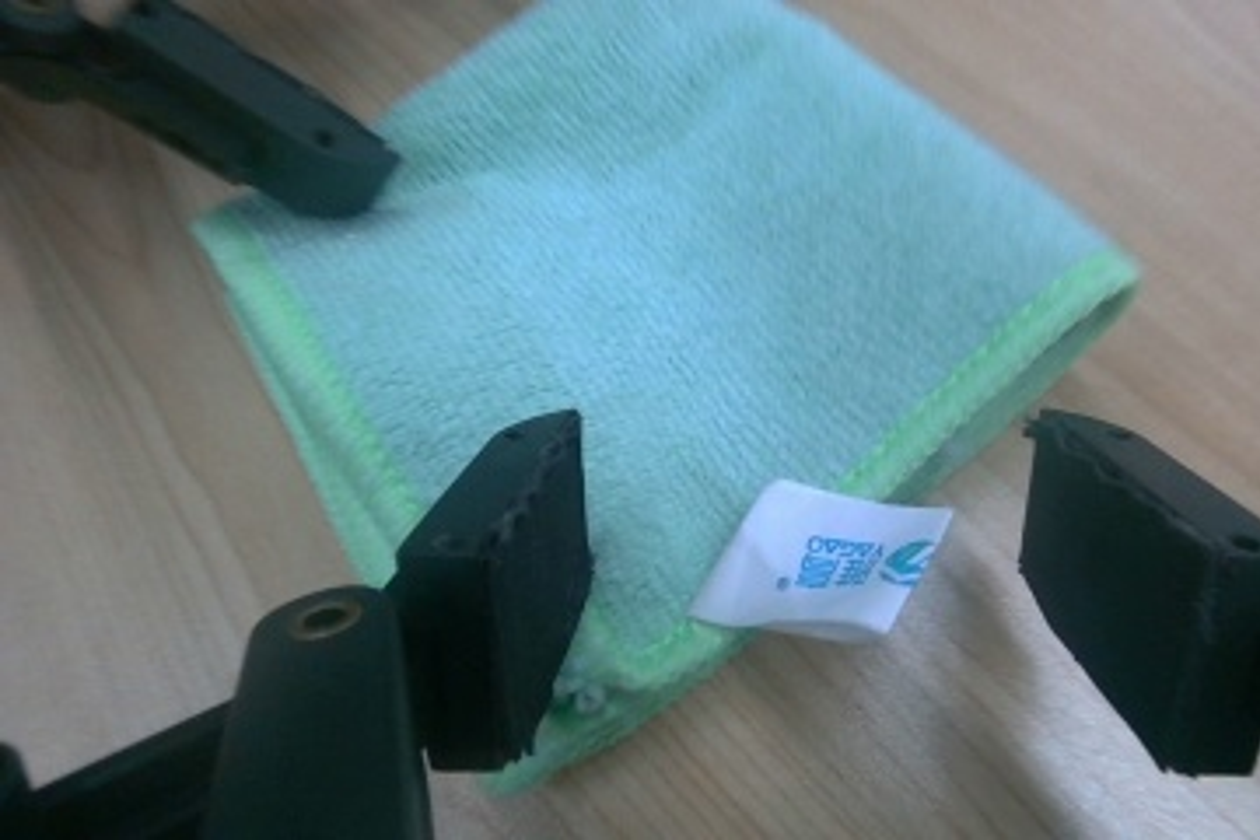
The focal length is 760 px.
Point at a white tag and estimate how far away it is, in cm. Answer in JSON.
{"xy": [820, 568], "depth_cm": 9.0}
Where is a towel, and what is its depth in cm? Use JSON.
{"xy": [694, 243], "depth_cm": 13.4}
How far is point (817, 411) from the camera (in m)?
0.122
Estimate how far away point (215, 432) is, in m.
0.151
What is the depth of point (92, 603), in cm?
13.7
